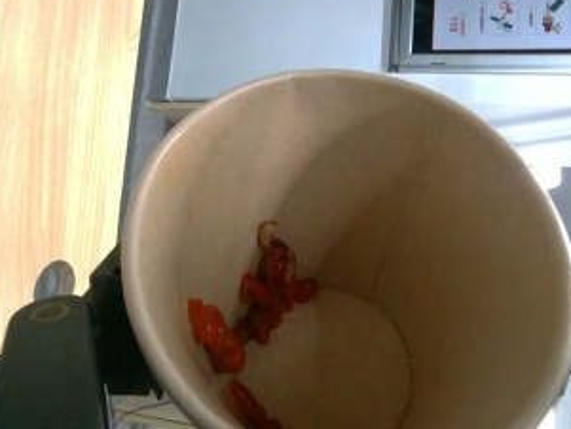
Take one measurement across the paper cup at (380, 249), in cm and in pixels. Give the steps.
Actual size ≈ 7.6 cm
Opposite edges: (124, 249), (570, 249)
Size in pixels = 570 − 124 = 446 px
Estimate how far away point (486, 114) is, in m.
1.455
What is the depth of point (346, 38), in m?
1.448
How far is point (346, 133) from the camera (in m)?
0.108
